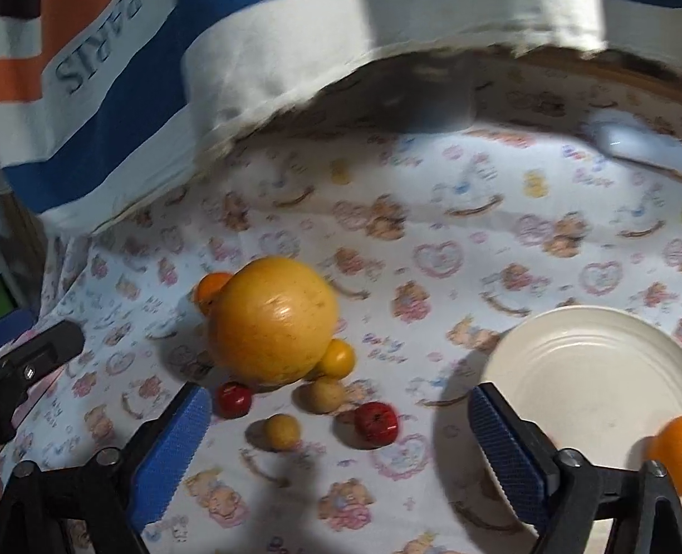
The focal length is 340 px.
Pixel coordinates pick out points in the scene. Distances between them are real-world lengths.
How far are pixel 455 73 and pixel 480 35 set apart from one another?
72 mm

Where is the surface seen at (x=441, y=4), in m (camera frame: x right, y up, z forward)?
(0.052, 0.143, 0.130)

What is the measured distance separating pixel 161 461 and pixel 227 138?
0.121 metres

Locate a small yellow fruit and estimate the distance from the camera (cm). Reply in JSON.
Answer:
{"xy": [338, 358], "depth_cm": 22.4}

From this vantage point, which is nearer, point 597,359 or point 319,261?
point 597,359

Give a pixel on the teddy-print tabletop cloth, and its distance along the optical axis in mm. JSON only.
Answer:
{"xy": [451, 260], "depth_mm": 247}

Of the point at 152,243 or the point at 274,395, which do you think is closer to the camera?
the point at 274,395

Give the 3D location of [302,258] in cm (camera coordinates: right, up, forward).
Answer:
(-3.3, 1.6, 29.1)

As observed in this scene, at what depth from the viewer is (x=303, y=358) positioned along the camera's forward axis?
0.658ft

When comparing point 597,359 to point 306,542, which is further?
point 597,359

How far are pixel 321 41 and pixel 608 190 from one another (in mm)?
196

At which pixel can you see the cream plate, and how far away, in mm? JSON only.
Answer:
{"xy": [602, 359], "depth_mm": 193}

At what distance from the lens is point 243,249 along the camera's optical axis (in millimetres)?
308

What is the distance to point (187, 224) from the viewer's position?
31.6cm

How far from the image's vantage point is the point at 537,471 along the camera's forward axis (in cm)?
6.0

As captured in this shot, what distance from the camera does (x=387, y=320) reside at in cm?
27.6

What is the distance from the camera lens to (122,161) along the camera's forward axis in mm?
223

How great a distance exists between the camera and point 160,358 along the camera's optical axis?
27.4 cm

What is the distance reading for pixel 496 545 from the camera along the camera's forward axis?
0.122m

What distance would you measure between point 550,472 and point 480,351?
18.9cm
